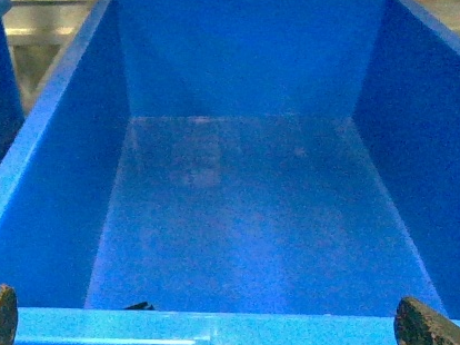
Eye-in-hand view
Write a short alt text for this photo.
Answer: Looking down into an empty blue bin
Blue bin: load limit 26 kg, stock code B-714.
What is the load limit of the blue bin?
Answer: The blue bin's load limit is 26 kg.
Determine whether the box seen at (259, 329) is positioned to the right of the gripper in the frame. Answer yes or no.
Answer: yes
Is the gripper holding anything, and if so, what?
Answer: Nothing that can be seen
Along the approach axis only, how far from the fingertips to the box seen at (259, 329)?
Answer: 4.4 cm ahead.
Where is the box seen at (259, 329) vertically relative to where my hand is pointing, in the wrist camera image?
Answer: Looks like 5.3 cm down.
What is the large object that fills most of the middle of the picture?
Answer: It is an empty blue bin with an open top.
